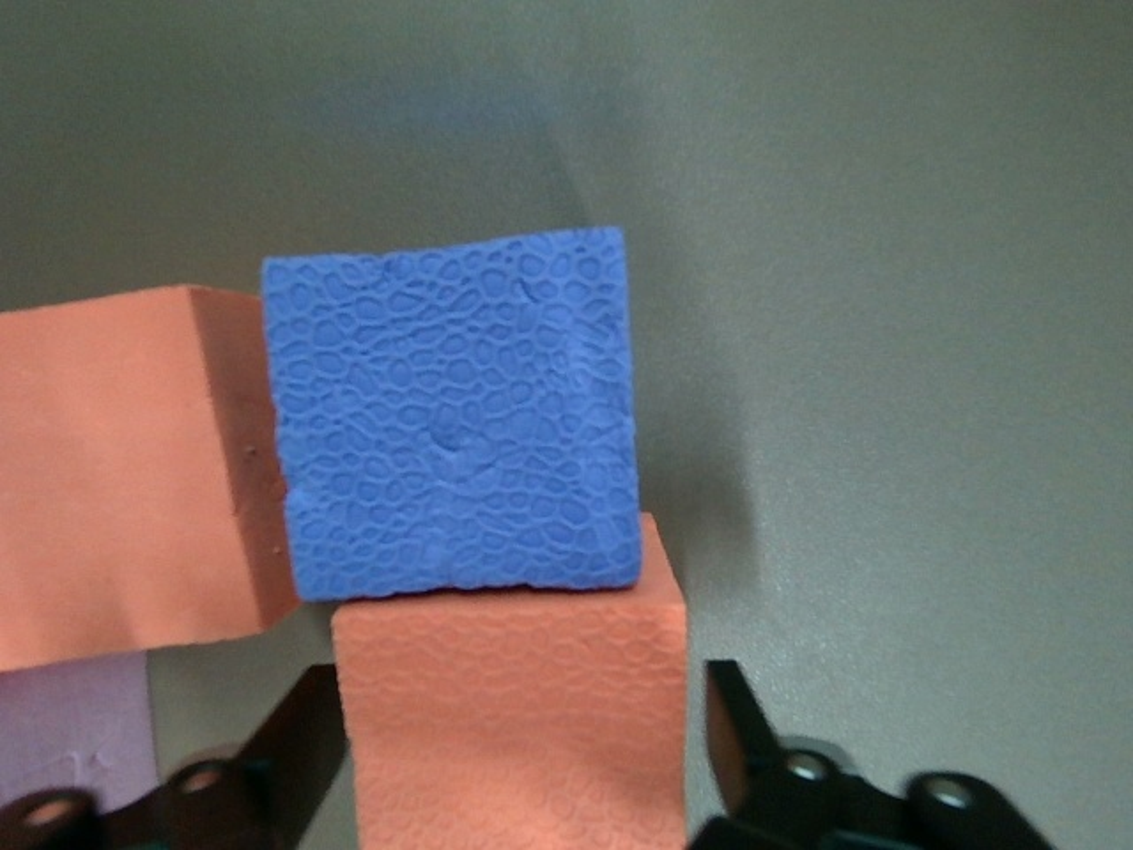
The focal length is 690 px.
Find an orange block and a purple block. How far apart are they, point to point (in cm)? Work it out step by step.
Orange block: at (510, 707), depth ≈ 11.3 cm
Purple block: at (78, 730), depth ≈ 15.8 cm
Difference across the image ≈ 10.7 cm
Depth difference = 15.8 - 11.3 = 4.5 cm
Distance = sqrt(difference across the image^2 + depth difference^2) = sqrt(10.7^2 + 4.5^2) = 11.6 cm
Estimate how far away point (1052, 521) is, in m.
0.168
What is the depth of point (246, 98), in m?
0.165
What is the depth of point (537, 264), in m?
0.107
